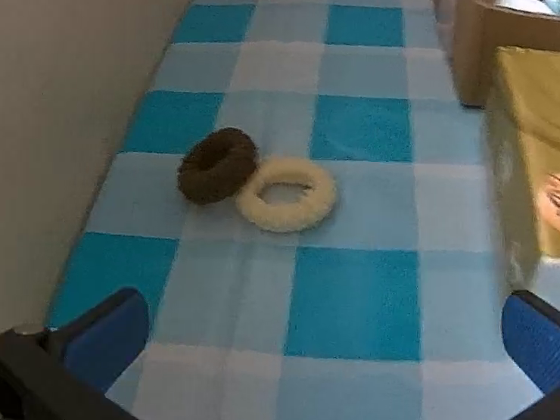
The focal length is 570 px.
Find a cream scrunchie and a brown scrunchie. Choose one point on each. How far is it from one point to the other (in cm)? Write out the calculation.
Cream scrunchie: pixel (303, 212), depth ≈ 26.1 cm
Brown scrunchie: pixel (219, 163), depth ≈ 26.9 cm
Offset in the image plane ≈ 4.6 cm
Depth offset = 26.9 − 26.1 = 0.8 cm
Straight-line distance = √(offset in the image plane² + depth offset²) = √(4.6² + 0.8²) = 4.7 cm
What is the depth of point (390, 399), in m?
0.202
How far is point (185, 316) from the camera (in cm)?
23.1
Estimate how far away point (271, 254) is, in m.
0.254
